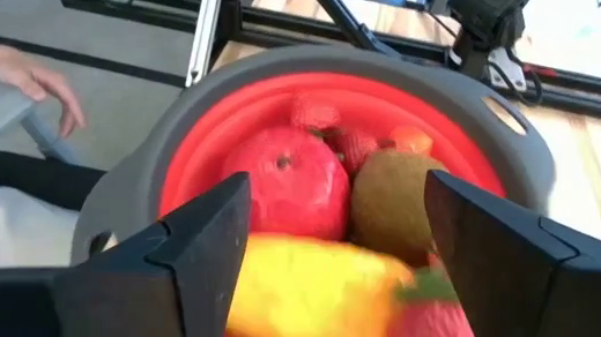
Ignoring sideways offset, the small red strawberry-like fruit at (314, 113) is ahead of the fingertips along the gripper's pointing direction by 4.9 inches.
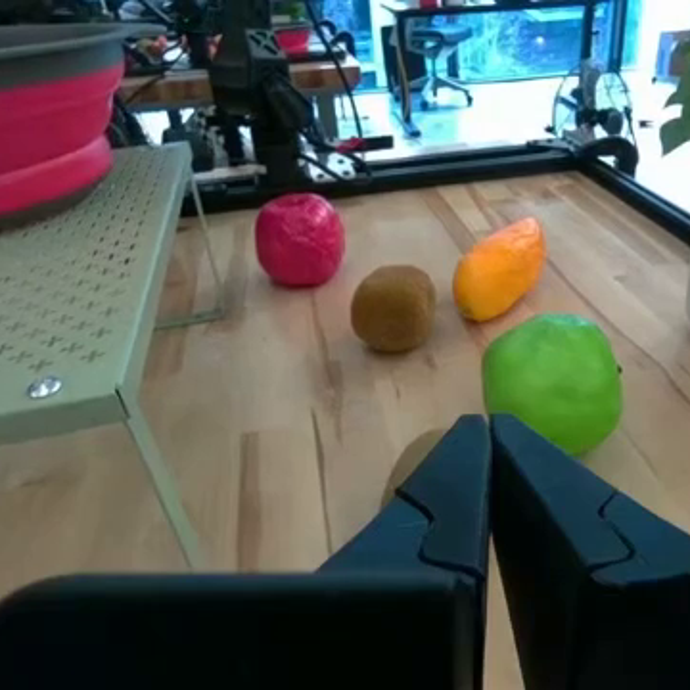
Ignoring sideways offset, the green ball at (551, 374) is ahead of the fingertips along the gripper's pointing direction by 7.4 inches.
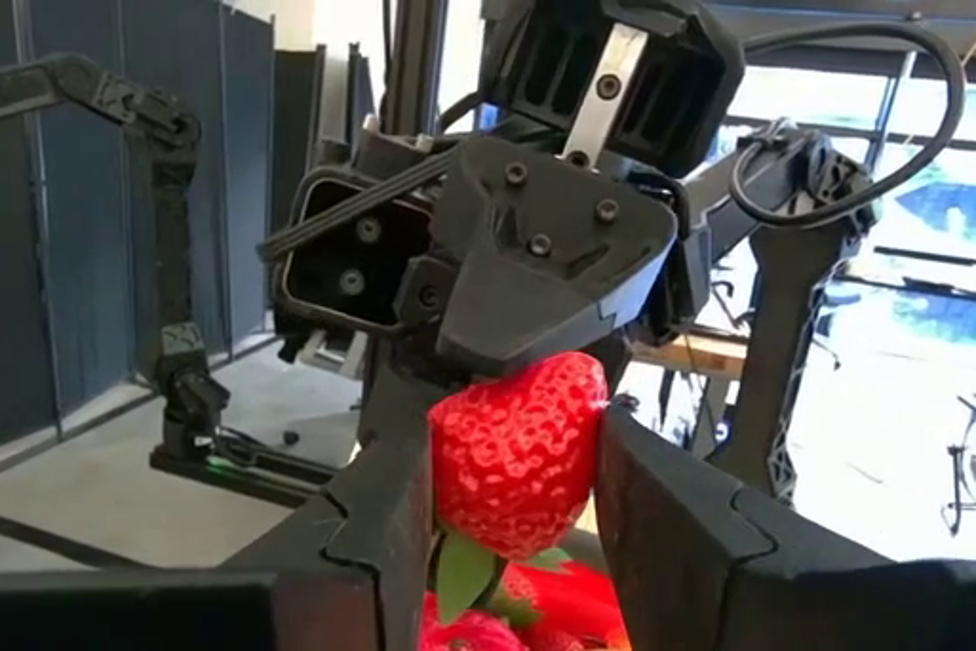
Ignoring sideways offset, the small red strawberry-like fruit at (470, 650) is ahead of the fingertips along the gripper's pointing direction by 3.6 inches.
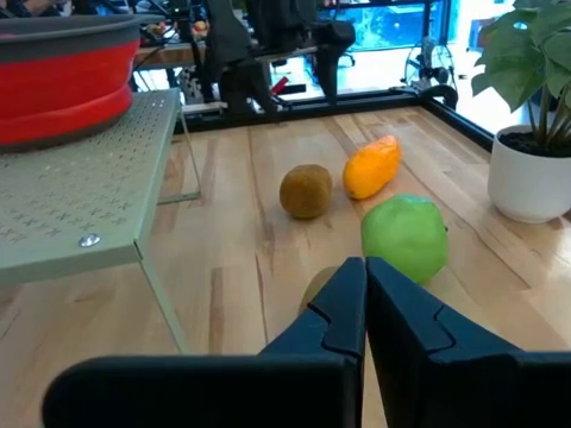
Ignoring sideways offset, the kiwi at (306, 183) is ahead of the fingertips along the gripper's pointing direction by 12.2 inches.
